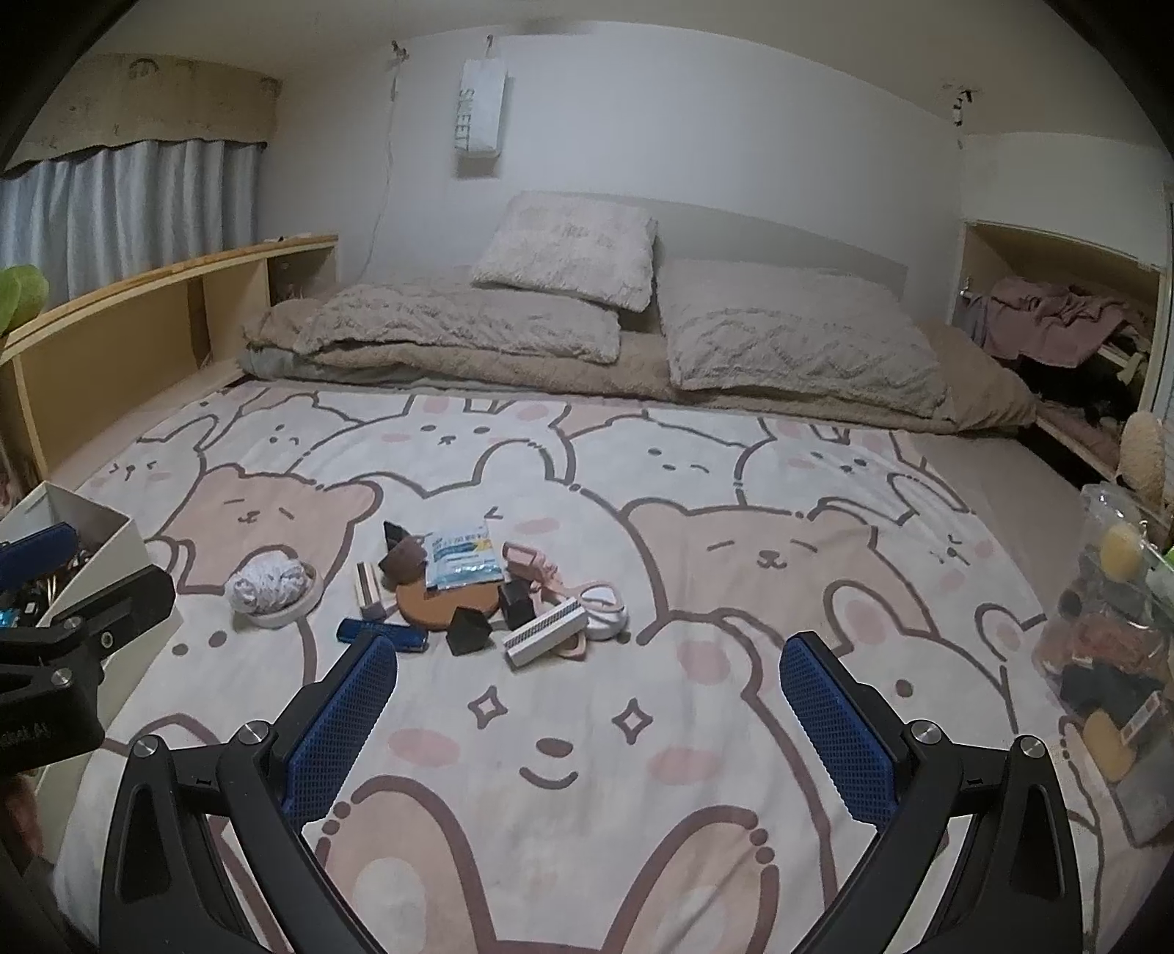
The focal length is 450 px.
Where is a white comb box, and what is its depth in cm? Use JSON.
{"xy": [564, 621], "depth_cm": 32.1}
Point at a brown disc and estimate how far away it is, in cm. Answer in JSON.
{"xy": [430, 610], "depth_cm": 34.7}
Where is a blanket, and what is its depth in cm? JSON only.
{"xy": [642, 796], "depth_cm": 23.3}
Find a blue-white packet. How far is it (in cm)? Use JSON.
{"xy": [462, 555], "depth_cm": 40.0}
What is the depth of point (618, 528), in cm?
47.3
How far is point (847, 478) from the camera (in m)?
0.598
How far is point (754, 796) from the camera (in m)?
0.229
